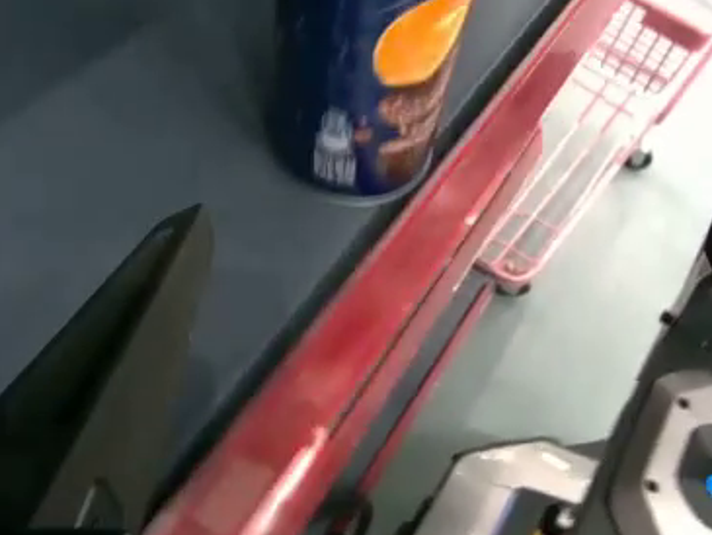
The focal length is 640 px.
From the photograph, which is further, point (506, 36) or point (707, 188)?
point (707, 188)

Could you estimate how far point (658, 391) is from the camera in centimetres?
39.7

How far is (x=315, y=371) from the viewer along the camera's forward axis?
22.9cm

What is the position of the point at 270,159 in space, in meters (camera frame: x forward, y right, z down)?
(0.263, -0.034, -0.044)

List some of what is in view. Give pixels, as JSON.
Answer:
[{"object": "wire cart", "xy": [632, 73]}]

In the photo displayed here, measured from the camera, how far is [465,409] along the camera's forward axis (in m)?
1.240

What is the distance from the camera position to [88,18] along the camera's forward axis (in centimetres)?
29.1

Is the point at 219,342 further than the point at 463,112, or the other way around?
the point at 463,112

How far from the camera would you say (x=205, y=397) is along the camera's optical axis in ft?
0.698

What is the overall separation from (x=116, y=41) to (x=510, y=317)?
45.58 inches

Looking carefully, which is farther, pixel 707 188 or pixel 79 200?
pixel 707 188

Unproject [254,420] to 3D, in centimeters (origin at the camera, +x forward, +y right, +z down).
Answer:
(21.4, -3.3, 5.0)

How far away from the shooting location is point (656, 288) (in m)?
1.436

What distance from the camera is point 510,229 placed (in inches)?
53.67

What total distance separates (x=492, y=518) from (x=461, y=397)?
0.335 meters

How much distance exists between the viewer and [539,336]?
133.3 centimetres

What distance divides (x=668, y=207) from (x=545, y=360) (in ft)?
1.873

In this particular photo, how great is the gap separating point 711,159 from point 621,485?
1.578 meters
